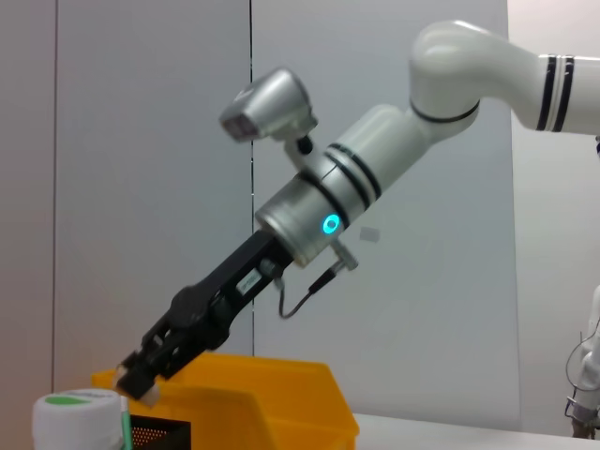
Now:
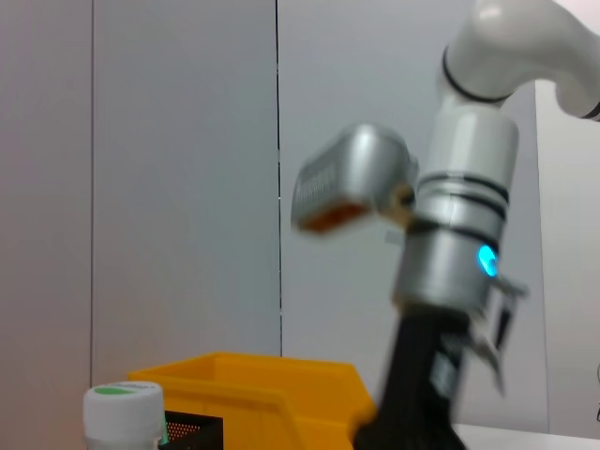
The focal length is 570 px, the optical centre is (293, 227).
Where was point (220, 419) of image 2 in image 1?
[188, 423]
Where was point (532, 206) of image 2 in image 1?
[504, 203]
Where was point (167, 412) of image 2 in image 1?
[133, 417]
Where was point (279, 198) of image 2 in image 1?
[252, 194]
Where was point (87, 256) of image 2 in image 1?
[48, 253]
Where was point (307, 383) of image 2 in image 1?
[280, 383]
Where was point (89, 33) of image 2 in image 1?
[51, 18]
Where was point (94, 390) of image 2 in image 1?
[44, 399]
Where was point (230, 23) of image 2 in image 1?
[200, 13]
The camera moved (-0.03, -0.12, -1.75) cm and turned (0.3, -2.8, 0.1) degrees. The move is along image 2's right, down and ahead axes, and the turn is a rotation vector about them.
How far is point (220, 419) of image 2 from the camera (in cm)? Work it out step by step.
Same point in image 1: (188, 423)
Lens distortion: small
With the camera's turn undone = (188, 423) rotated by (-0.3, 2.8, -0.1) degrees = (217, 425)
Shift in y = 425 - 419 = 6 px, too small to triangulate
Estimated depth ≈ 43.9 cm
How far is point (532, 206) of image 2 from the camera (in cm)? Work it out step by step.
Same point in image 1: (504, 203)
Lens distortion: small
With the camera's turn undone = (504, 203) rotated by (-0.3, 2.8, -0.1) degrees = (536, 205)
Shift in x = 536 - 532 = 4 px, too small to triangulate
Estimated depth ≈ 80.2 cm
